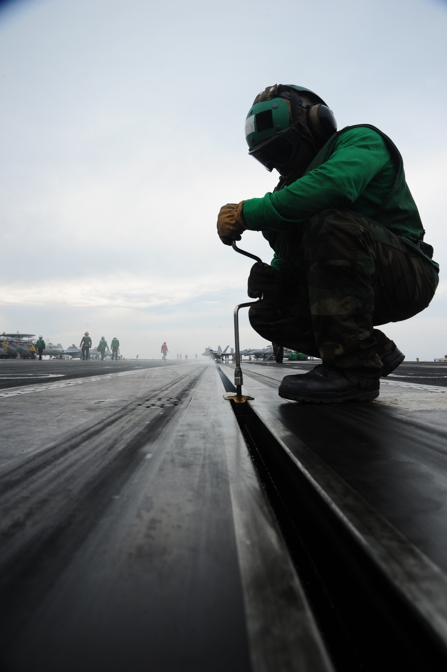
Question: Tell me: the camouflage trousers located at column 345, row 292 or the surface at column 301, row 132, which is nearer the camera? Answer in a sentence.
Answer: The closer one is the camouflage trousers located at column 345, row 292.

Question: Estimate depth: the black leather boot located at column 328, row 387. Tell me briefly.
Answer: 1.11 m or so.

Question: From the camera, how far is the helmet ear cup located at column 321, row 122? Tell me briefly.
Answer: Roughly 1.37 m from the viewpoint.

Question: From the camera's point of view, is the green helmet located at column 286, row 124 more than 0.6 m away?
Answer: Yes.

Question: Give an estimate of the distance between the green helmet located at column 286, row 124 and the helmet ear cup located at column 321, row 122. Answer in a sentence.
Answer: The distance is about 0.13 m.

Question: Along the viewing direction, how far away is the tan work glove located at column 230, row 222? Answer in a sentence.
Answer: I'd estimate 1.22 m.

